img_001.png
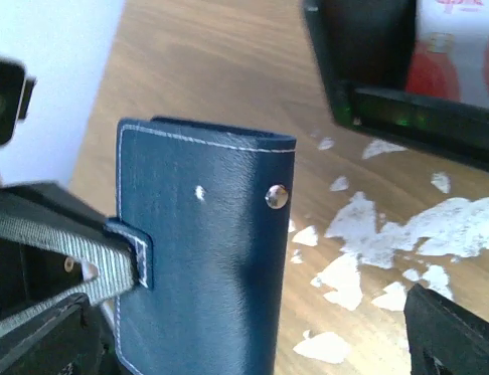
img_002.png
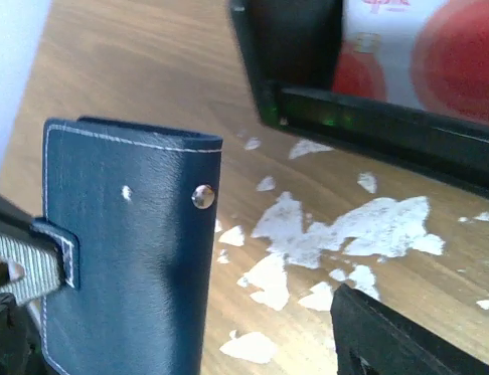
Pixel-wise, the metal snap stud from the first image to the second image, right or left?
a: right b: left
b: left
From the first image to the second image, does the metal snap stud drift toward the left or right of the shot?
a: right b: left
b: left
